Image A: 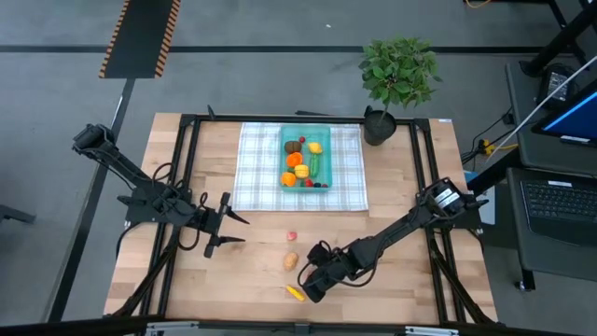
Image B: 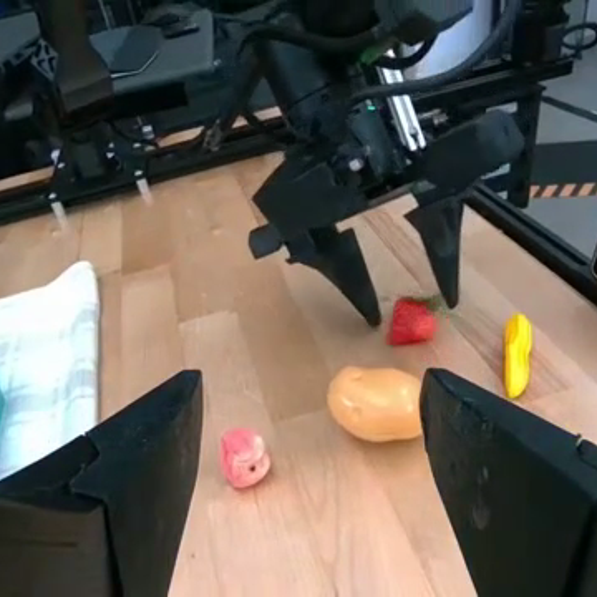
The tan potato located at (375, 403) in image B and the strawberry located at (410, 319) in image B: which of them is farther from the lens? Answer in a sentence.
The strawberry sits farther back.
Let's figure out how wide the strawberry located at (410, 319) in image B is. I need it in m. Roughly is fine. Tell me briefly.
Approximately 0.03 meters.
